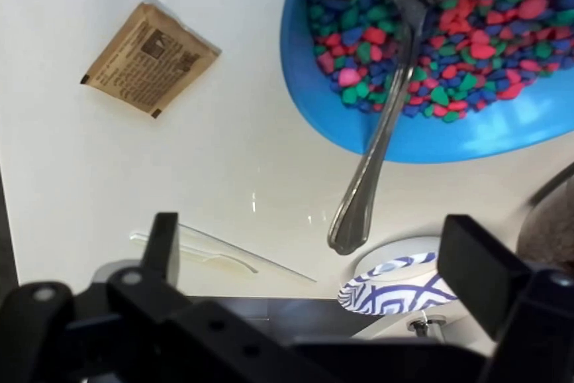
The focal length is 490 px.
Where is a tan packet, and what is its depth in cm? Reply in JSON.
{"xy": [151, 59], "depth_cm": 24.7}
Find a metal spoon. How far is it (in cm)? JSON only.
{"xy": [390, 112], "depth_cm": 21.0}
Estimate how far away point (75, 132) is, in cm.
29.7
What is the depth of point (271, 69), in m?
0.266
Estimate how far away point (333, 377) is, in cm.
7.6
